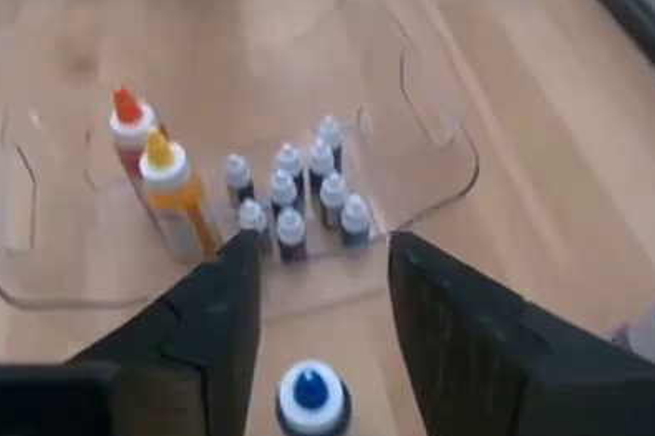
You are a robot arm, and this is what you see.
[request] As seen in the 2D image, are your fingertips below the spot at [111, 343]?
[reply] nope
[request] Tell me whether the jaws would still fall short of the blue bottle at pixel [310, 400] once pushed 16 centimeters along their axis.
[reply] nope
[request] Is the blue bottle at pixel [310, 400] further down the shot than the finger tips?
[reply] yep
